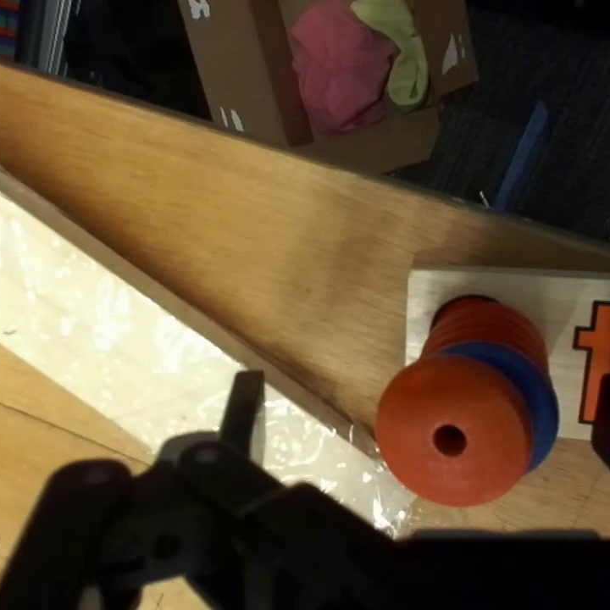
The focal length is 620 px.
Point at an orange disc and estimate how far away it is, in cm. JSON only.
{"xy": [418, 440], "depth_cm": 14.6}
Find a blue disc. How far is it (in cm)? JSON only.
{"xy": [543, 415], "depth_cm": 15.2}
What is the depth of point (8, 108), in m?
0.237
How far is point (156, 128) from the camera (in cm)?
22.4
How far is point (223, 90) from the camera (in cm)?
87.5
